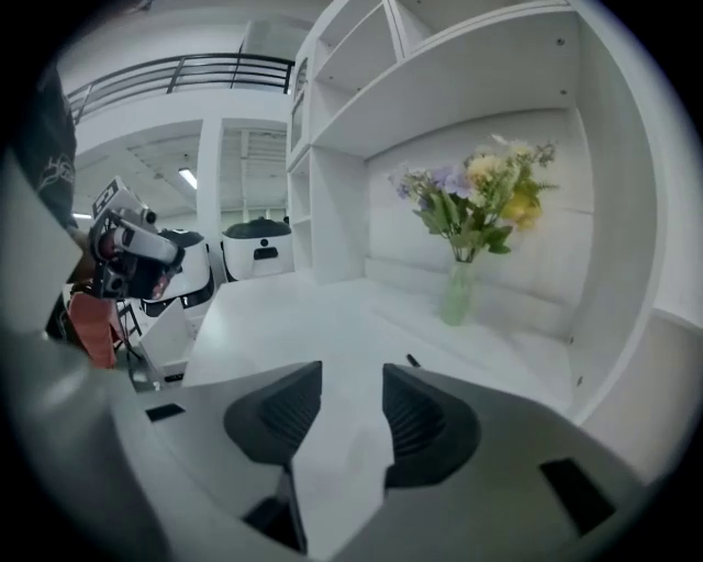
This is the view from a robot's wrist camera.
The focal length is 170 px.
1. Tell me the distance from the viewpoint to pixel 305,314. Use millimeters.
Around 388 mm.
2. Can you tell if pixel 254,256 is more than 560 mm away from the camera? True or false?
True.
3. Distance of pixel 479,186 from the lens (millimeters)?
Around 183 mm.
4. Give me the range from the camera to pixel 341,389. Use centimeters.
Around 19.1 cm.
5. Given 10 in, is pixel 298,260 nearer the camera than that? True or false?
False.
